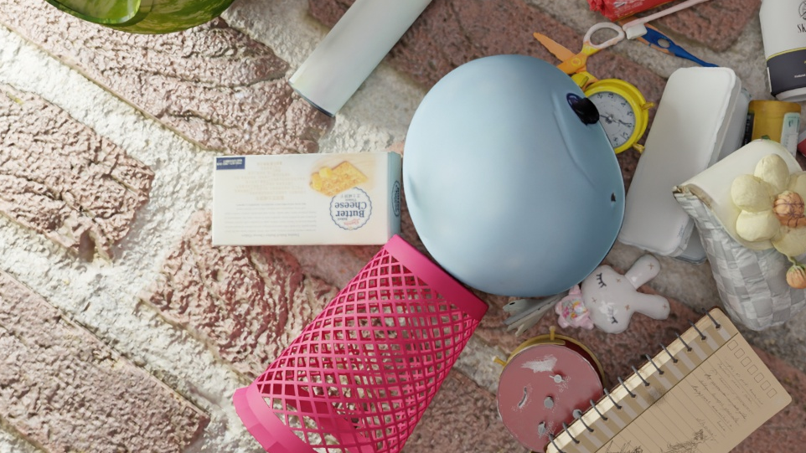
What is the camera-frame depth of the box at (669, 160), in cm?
84.0
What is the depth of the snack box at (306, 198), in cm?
87.7
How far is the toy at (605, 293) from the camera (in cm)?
82.8
